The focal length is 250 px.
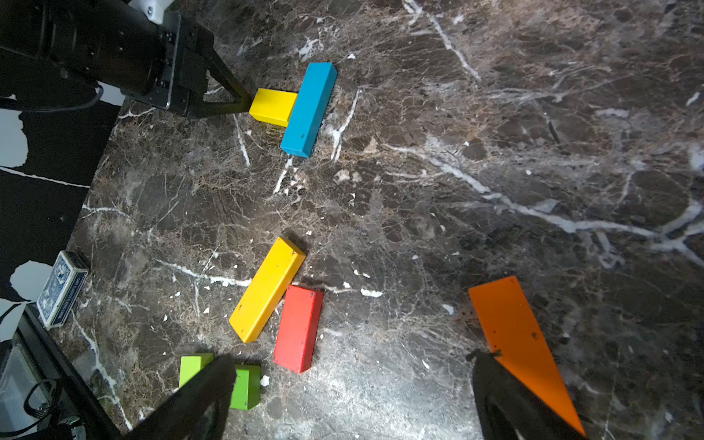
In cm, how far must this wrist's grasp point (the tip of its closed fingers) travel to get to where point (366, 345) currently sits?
10.6

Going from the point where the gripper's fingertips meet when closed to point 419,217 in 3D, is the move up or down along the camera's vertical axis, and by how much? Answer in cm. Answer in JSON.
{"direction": "up", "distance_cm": 5.7}

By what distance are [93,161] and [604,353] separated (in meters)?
0.736

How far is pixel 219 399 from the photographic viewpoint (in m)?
0.085

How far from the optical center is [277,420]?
0.693 feet

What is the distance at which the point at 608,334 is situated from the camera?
0.140 m

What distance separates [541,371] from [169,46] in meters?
0.332

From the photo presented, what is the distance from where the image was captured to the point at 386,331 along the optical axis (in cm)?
18.9

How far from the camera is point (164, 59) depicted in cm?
19.9

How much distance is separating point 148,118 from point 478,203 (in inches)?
19.56

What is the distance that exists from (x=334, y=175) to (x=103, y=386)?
389 mm

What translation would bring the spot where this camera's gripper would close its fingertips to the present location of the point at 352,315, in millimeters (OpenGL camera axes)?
(3, -18, -107)

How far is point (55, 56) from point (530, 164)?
0.321 meters

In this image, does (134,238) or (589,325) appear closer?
(589,325)

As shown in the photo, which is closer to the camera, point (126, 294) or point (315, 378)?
point (315, 378)

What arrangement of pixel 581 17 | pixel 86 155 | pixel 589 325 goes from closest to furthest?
pixel 589 325, pixel 581 17, pixel 86 155

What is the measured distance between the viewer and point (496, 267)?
0.169 meters

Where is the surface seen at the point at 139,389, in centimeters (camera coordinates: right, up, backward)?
(-24.4, -17.8, -28.6)

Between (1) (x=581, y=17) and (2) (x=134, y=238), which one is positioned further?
(2) (x=134, y=238)

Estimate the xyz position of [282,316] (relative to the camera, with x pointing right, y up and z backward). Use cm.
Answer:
(-5.6, -7.3, -21.2)

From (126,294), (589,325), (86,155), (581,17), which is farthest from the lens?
(86,155)

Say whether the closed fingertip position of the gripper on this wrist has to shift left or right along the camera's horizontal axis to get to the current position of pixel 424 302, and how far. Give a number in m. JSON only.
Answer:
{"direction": "right", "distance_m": 0.055}

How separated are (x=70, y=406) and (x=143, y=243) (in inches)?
8.26

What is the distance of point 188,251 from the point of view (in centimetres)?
29.9

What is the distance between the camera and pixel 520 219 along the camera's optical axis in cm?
16.8

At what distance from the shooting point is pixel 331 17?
10.95 inches

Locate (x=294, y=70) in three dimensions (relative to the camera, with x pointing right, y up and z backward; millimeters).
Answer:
(-62, 168, -286)
